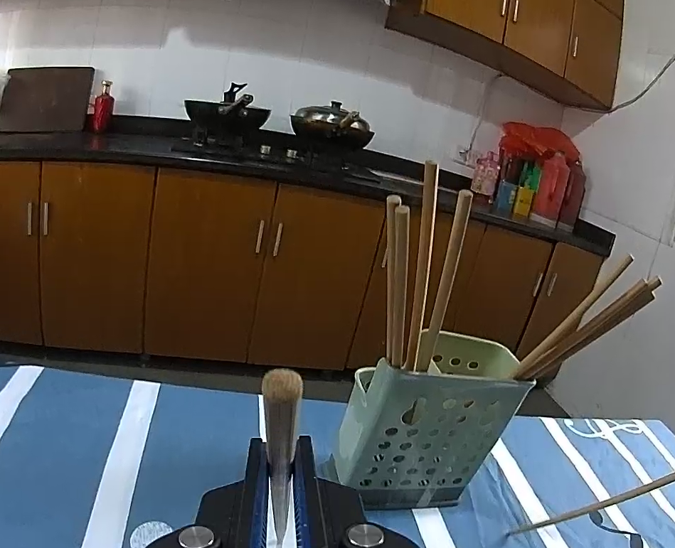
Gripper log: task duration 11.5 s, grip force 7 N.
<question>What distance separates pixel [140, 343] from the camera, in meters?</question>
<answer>1.4 m</answer>
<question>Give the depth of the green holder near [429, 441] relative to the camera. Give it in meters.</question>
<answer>0.3 m</answer>
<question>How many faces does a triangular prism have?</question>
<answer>Five faces</answer>
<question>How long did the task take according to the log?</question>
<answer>The task took 11.5 s.</answer>
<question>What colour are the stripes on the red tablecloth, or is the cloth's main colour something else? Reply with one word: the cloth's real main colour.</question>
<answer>Blue</answer>
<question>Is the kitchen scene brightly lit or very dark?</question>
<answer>Fairly well lit</answer>
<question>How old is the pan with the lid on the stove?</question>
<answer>I can't tell the pan's age from a photo.</answer>
